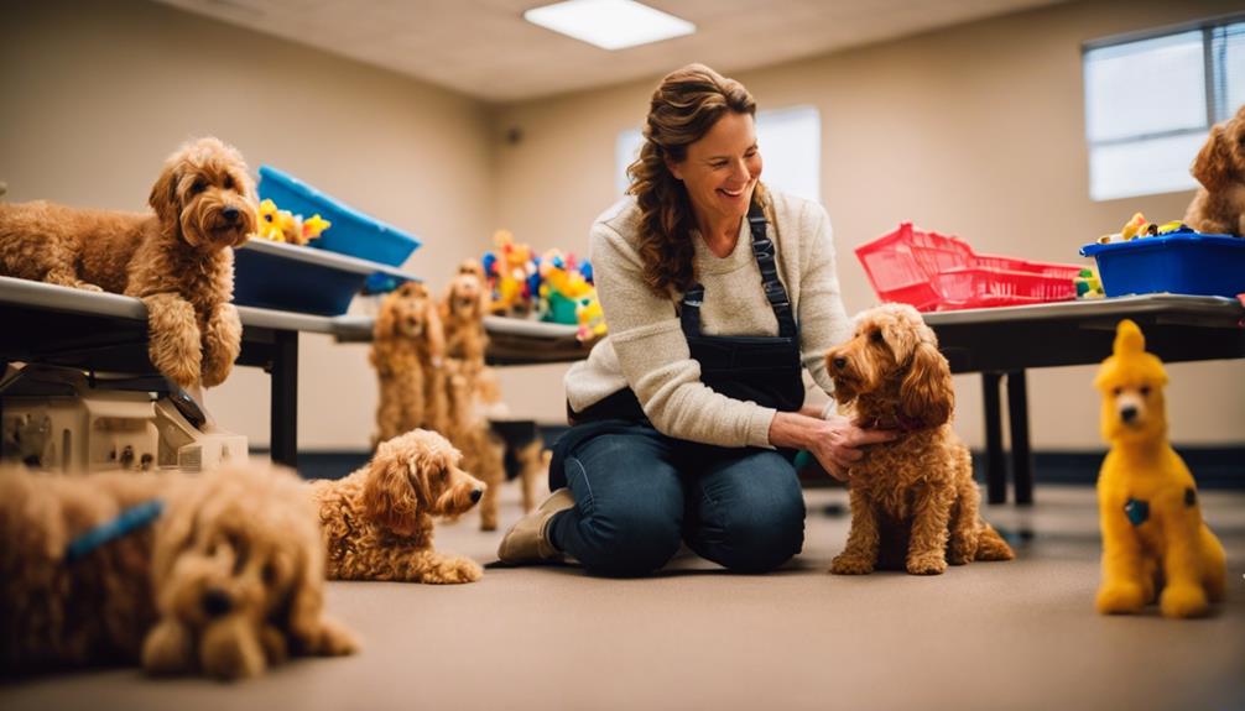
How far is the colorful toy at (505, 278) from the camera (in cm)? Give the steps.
Endpoints: (506, 230), (505, 316)
True size ≈ 39.7 cm
Apparent size = √((506 - 505)² + (316 - 230)²) = 86 px
Focal length ≈ 1070 px
Distance from the camera = focal length · true size / apparent size = 1070 · 39.7 / 86 = 493.9 cm
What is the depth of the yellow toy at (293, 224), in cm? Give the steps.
Endpoints: (258, 205), (330, 226)
True size ≈ 24.8 cm
Apparent size = √((330 - 258)² + (226 - 205)²) = 75 px
Distance from the camera = focal length · true size / apparent size = 1070 · 24.8 / 75 = 353.8 cm
